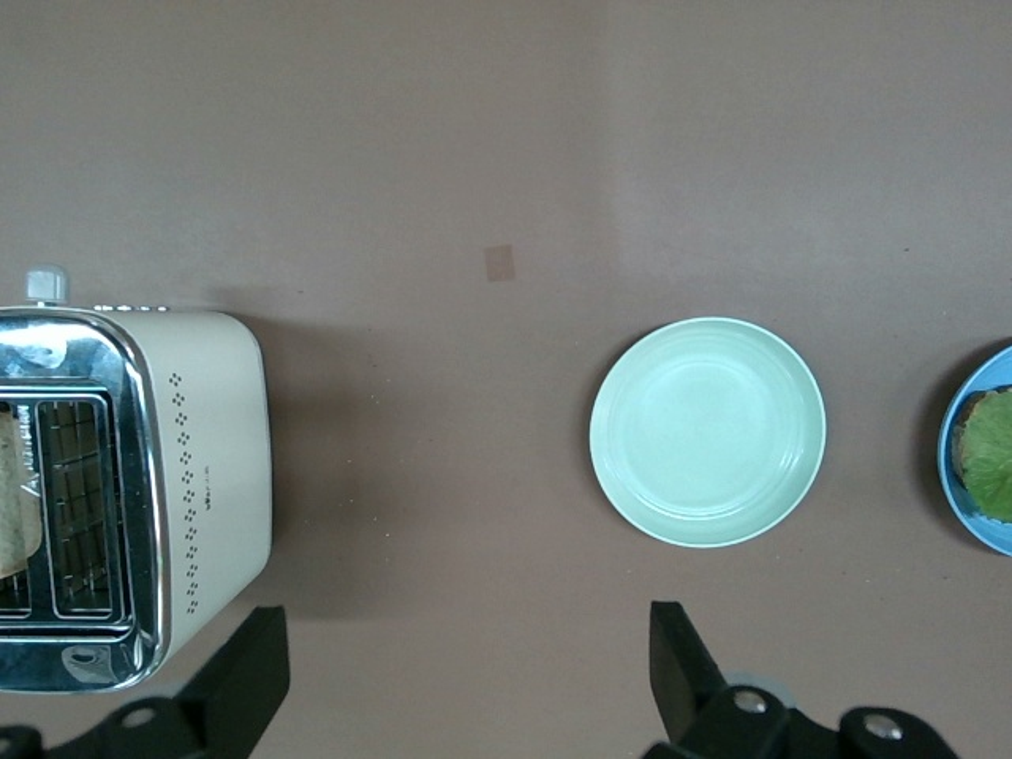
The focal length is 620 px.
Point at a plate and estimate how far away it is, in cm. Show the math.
Position in the image: (707, 418)
Edges: (590, 432), (824, 432)
Apparent size = 824 - 590 = 234 px
True size ≈ 19.9 cm
Depth = focal length × true size / apparent size = 620 × 19.9 / 234 = 52.7 cm
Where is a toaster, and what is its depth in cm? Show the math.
Position in the image: (135, 435)
Edges: (135, 307), (135, 683)
Apparent size = 683 - 307 = 376 px
True size ≈ 24.6 cm
Depth = focal length × true size / apparent size = 620 × 24.6 / 376 = 40.6 cm
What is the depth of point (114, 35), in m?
0.52
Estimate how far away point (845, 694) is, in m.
0.56
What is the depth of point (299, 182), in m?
0.53
